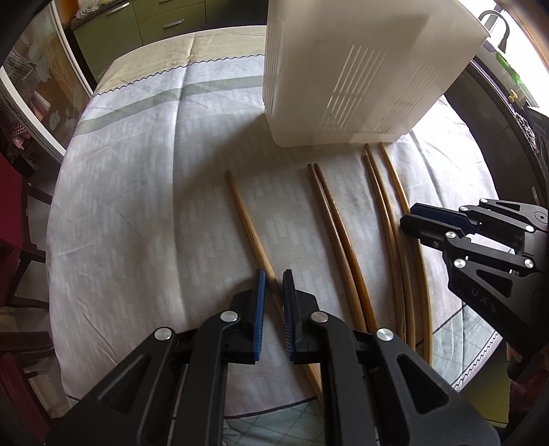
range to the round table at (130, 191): 0.137 m
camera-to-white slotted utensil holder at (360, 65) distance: 0.083 m
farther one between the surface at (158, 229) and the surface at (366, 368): The surface at (158, 229)
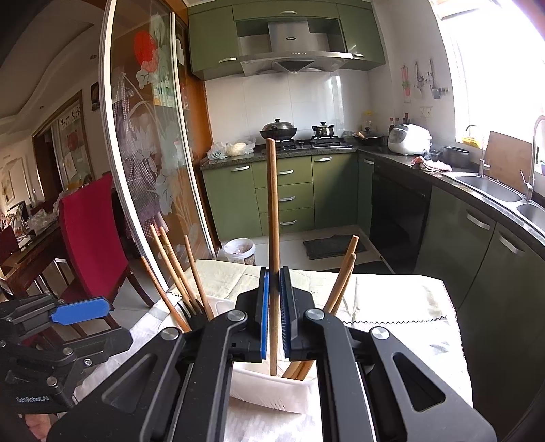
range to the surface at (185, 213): 1.292 m
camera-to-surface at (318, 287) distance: 0.395 m
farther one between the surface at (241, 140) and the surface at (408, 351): The surface at (241, 140)
